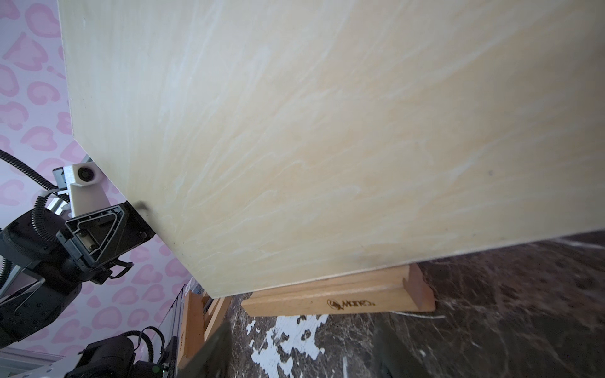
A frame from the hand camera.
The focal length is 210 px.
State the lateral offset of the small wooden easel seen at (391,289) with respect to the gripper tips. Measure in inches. Right 1.8 inches
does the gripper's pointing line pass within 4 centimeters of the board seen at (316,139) Nope
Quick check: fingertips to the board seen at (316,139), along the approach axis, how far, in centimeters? Roughly 4.6 centimeters
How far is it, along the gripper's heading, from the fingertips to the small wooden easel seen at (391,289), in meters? Roughly 0.022 meters
